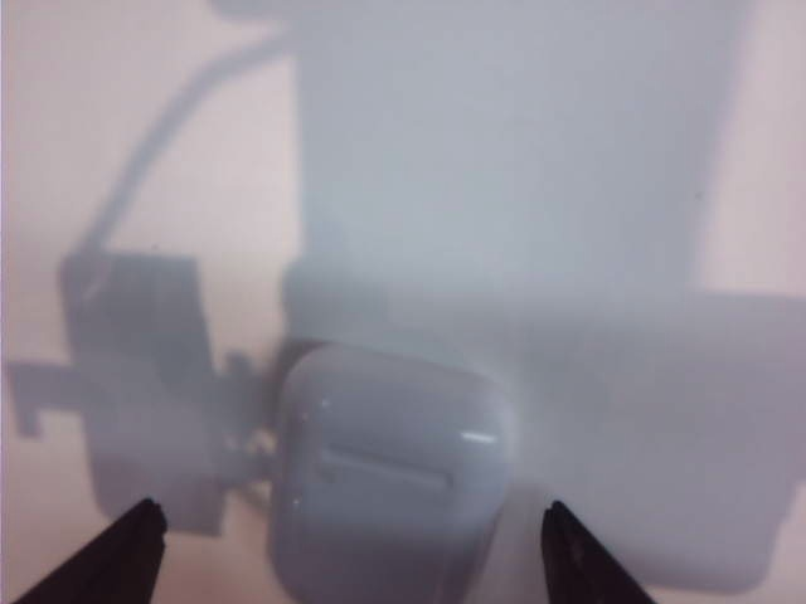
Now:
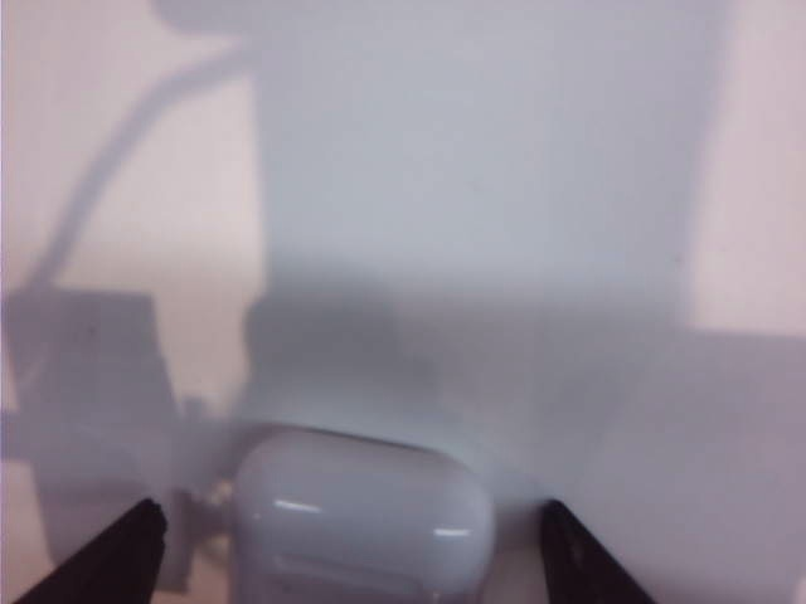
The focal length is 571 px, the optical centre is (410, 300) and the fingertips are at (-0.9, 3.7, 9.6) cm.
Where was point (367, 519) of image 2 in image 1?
[404, 418]
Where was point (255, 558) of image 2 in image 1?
[302, 455]
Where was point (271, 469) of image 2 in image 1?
[317, 375]
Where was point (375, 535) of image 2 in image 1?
[412, 432]
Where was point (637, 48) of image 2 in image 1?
out of view
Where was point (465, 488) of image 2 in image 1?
[491, 403]
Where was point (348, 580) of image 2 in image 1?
[386, 472]
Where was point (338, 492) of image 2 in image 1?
[378, 394]
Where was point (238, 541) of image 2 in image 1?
[287, 440]
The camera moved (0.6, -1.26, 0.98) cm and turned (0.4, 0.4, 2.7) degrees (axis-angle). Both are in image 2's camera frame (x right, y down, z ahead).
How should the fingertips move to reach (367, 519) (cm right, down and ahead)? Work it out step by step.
Match in image 1: (404, 418)
Lens distortion: small
Without the rotation = (404, 418) rotated by (-0.4, -0.4, -2.7) degrees = (406, 422)
Shift in y = 422 - 519 = -97 px
Pixels from centre = 422 - 300 = 122 px
Depth = (focal length × move down - pixels from centre × move ahead) / shift = (571 × (-1.26) - 122 × 0.98) / (-97) = (-719.46 - 119.56) / (-97) = -839.02 / (-97) = 8.6 cm
Right of the camera = (x - centre x) × depth / focal length = (367 - 410) × 8.6 / 571 = -0.6 cm
Down from the camera = (y - centre y) × depth / focal length = (519 - 300) × 8.6 / 571 = 3.3 cm
From the fingertips = (right, down, depth) - fingertips = (-0.6, 3.3, 8.6) - (-0.9, 3.7, 9.6) = (0.3, -0.4, -1.0) cm
Would the fingertips close on that exact spot? yes
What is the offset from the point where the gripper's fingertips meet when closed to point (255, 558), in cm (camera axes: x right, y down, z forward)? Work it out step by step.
Match in image 1: (302, 455)
Lens distortion: small
Without the rotation = (302, 455) rotated by (-0.4, -0.4, -2.7) degrees = (305, 465)
Shift in y = 465 - 558 = -93 px
Pixels from centre = 465 - 300 = 165 px
Depth = (focal length × move down - pixels from centre × move ahead) / shift = (571 × (-1.26) - 165 × 0.98) / (-93) = (-719.46 - 161.7) / (-93) = -881.16 / (-93) = 9.5 cm
Right of the camera = (x - centre x) × depth / focal length = (255 - 410) × 9.5 / 571 = -2.6 cm
Down from the camera = (y - centre y) × depth / focal length = (558 - 300) × 9.5 / 571 = 4.3 cm
From the fingertips = (right, down, depth) - fingertips = (-2.6, 4.3, 9.5) - (-0.9, 3.7, 9.6) = (-1.7, 0.6, -0.1) cm
Would the fingertips close on that exact spot? yes
